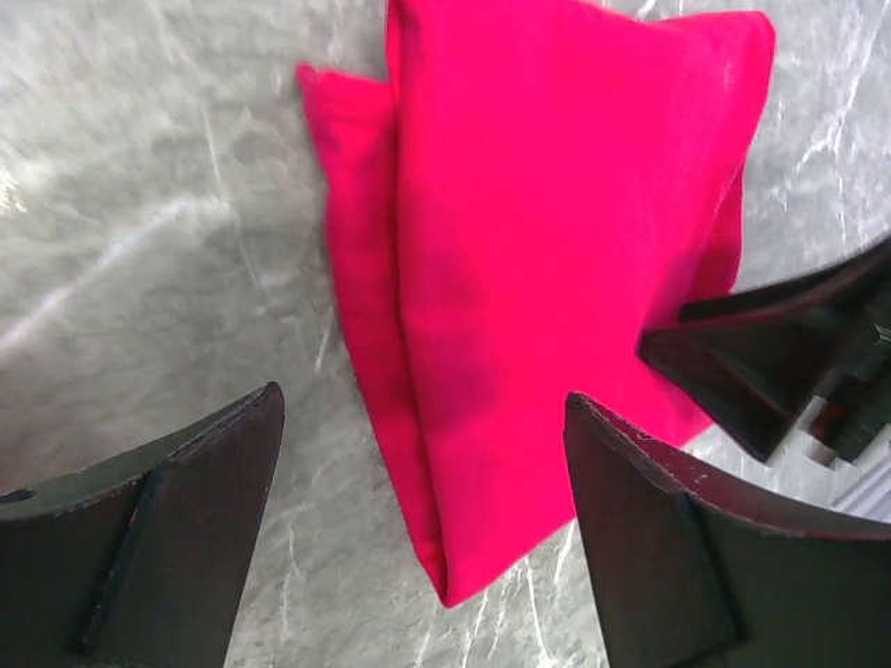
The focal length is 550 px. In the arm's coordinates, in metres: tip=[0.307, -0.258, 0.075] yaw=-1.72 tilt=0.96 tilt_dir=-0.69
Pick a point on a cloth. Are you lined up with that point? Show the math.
Cloth: at (536, 181)
Going straight down, the gripper lands at: (329, 371)
Offset right in the image ≈ 0.078 m
Offset up in the image ≈ 0.072 m
Image right, in the arm's axes = (cos(yaw), sin(yaw)) = (cos(-1.72), sin(-1.72)) = (-0.149, -0.989)
Image up, in the arm's axes = (-sin(yaw), cos(yaw)) = (0.989, -0.149)
Move = offset right · image right + offset up · image up = 0.078 · (-0.149, -0.989) + 0.072 · (0.989, -0.149) = (0.060, -0.088) m
Target = tip + move = (0.307, -0.258) + (0.060, -0.088) = (0.367, -0.346) m
Distance to move = √(0.060² + (-0.088)²) = 0.107 m
Lined up (within 0.02 m)? 0.107 ≥ 0.02, so no
